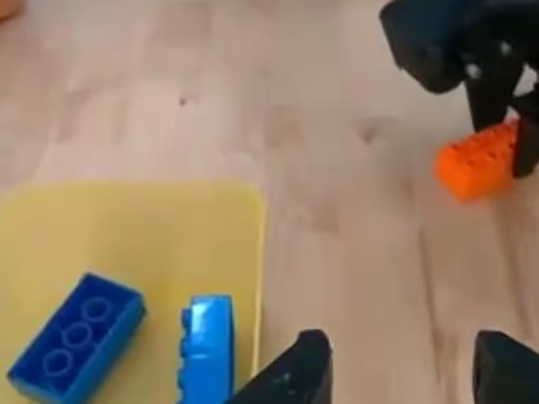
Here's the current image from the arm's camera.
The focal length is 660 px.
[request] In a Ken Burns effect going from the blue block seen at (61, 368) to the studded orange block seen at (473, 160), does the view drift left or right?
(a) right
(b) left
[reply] a
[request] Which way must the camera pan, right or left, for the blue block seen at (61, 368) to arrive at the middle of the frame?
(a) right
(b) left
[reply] b
